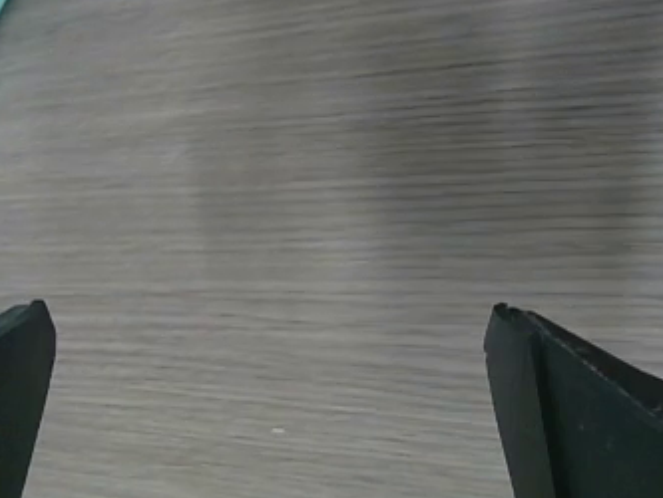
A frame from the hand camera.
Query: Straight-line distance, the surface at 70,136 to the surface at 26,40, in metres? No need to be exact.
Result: Roughly 0.03 metres.
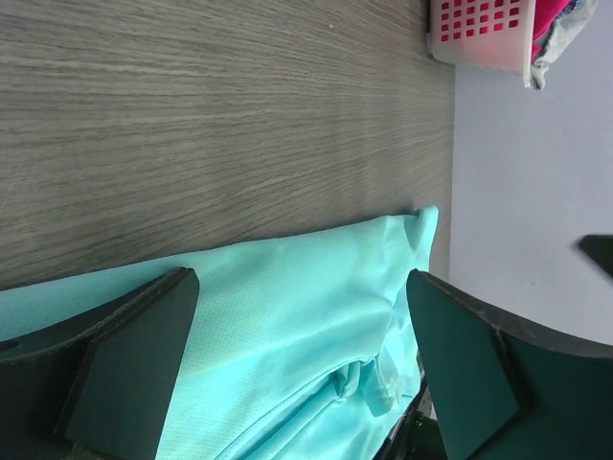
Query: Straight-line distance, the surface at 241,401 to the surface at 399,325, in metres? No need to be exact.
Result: Roughly 0.17 metres.
